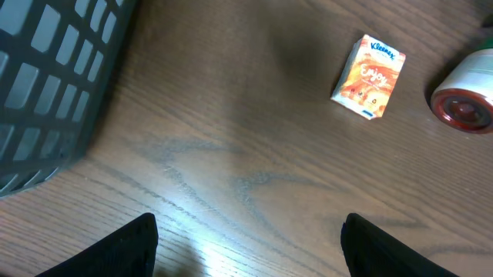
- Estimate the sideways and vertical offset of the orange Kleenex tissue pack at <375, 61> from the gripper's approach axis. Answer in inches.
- Right: 5.1 inches, up: 1.3 inches.
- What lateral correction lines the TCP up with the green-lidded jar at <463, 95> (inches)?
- Right: 8.1 inches.
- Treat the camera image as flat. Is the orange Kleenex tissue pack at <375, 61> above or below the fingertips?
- Above.
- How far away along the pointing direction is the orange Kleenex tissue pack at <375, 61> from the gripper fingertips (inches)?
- Approximately 7.5 inches.
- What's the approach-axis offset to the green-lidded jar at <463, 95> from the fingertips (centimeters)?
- Approximately 16.2 centimeters.
